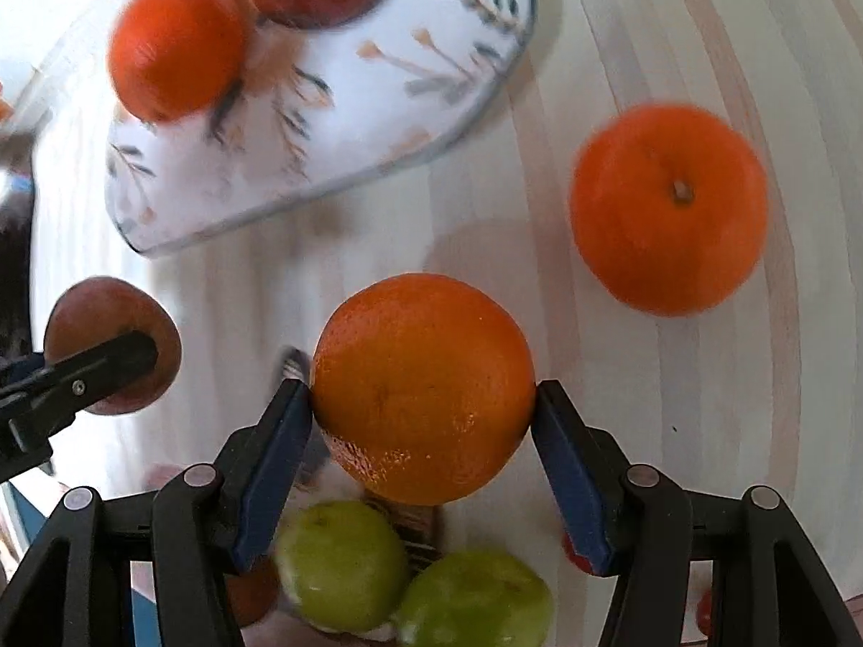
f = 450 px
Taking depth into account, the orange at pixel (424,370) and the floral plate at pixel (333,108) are 0.137 meters apart.
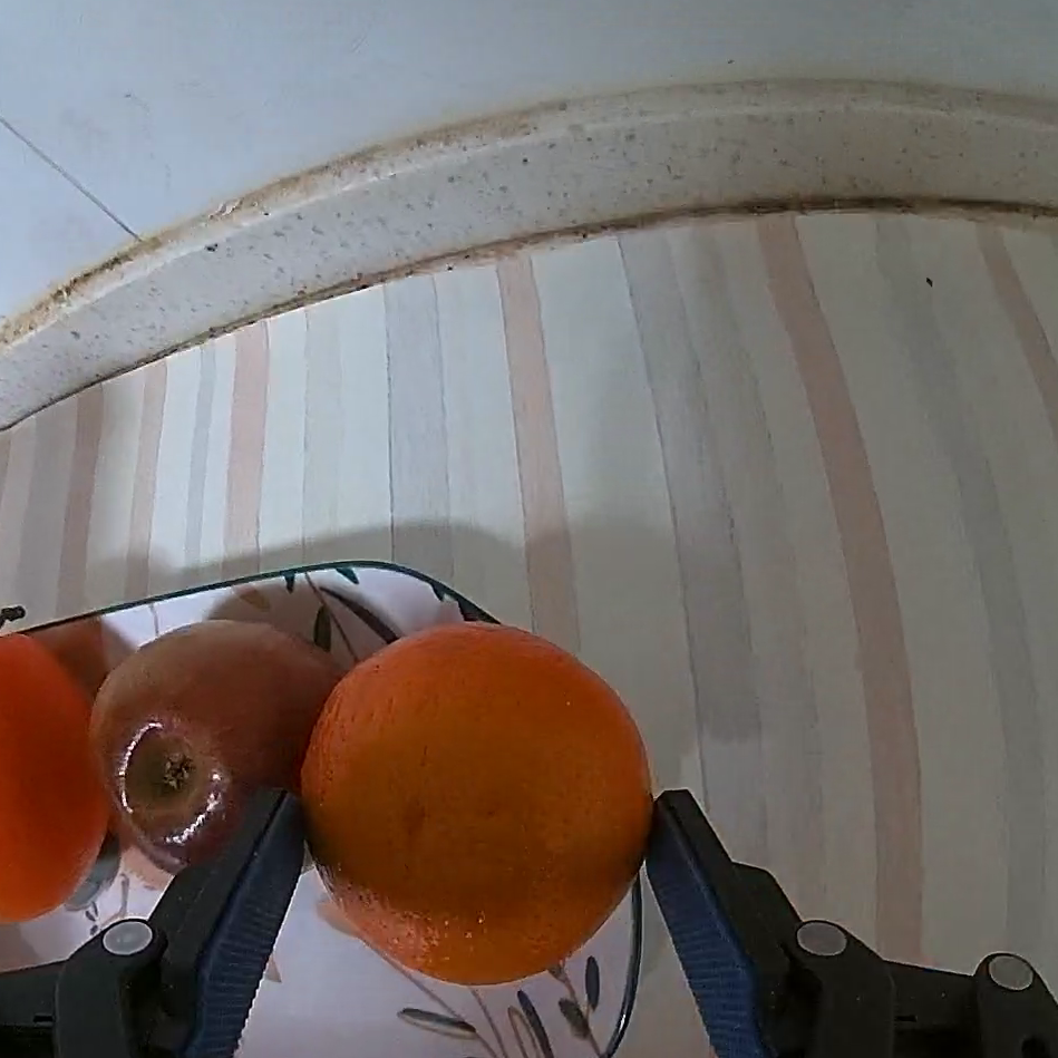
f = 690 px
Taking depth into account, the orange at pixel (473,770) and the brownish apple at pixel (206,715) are 0.062 meters apart.
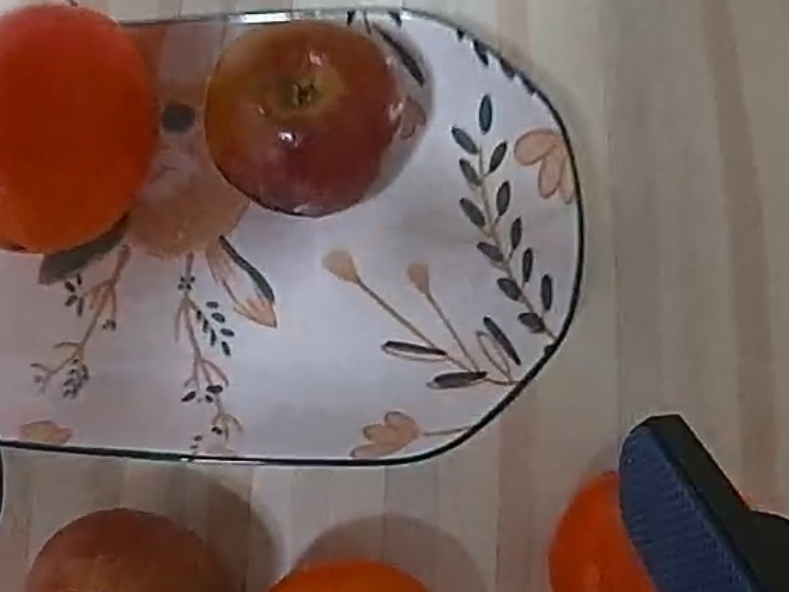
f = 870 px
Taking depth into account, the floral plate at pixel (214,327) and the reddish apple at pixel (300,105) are 0.087 meters apart.
